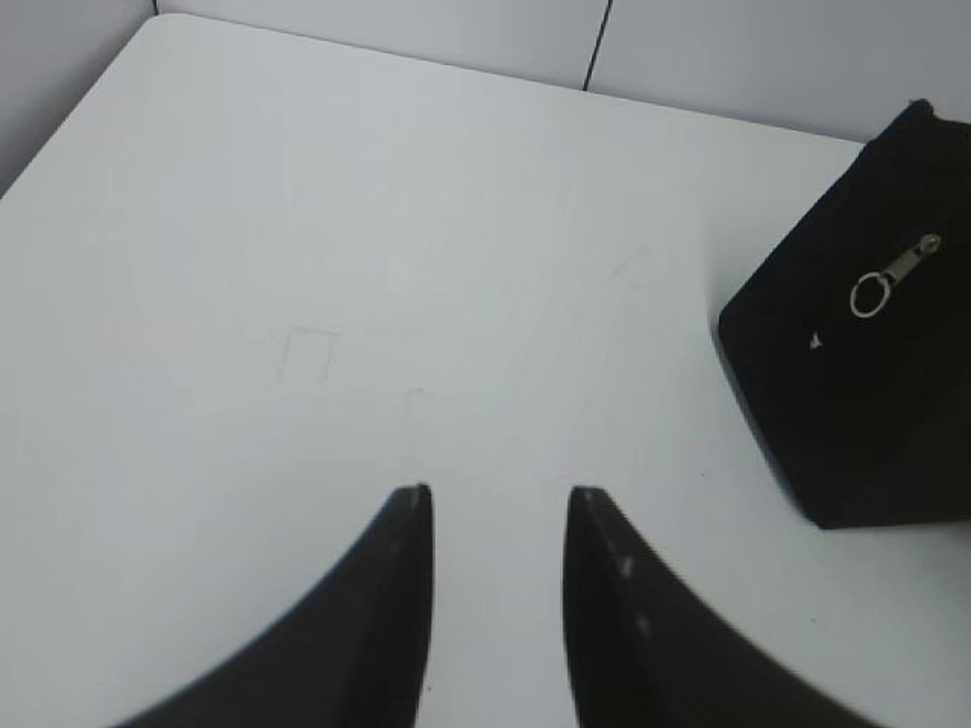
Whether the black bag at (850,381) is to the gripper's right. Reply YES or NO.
YES
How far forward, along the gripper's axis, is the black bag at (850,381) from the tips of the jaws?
22.1 centimeters
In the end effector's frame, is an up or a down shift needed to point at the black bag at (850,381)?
down
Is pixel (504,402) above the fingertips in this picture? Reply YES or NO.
YES
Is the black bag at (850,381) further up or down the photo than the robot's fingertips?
up
